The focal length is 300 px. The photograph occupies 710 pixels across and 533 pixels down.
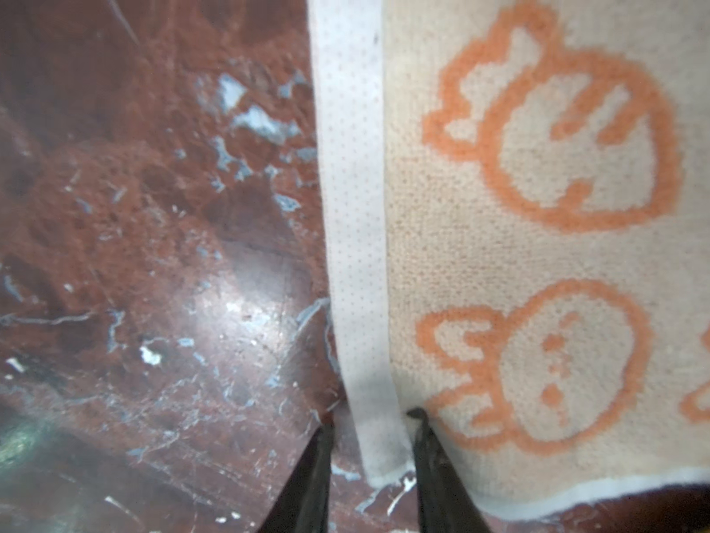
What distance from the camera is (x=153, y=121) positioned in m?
0.073

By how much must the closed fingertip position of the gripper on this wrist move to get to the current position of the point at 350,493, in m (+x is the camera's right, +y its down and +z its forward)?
(-0.005, 0.023, 0.010)

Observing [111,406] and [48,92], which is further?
[111,406]

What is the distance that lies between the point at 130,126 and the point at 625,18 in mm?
111

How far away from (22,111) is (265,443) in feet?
0.340

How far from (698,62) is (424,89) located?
2.30 inches

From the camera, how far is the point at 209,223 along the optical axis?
7.9cm

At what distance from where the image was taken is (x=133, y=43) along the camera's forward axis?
0.224ft

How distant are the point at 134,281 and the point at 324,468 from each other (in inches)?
2.74

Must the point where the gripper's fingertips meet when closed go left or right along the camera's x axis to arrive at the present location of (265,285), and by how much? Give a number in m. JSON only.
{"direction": "left", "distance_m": 0.028}

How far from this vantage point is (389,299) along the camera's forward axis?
8.0 centimetres

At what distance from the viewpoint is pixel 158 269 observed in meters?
0.084

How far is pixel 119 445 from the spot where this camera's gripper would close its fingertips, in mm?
82

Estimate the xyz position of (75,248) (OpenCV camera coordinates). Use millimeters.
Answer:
(-74, -4, 84)

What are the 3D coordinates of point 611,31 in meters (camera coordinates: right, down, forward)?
(0.054, -0.046, 0.060)

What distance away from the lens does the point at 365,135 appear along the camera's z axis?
6.9cm

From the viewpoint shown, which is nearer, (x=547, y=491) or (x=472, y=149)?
(x=472, y=149)

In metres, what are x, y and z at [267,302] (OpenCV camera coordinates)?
(-0.024, 0.009, 0.085)

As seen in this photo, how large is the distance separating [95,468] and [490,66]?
165 mm

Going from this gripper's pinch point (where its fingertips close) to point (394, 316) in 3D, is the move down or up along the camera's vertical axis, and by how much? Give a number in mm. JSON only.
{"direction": "up", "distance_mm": 38}

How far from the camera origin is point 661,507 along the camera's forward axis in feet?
0.320

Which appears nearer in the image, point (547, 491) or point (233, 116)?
point (233, 116)

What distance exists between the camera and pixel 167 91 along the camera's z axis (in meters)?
0.071

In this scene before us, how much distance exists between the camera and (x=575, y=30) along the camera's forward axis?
61mm

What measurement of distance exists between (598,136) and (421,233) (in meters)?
0.045
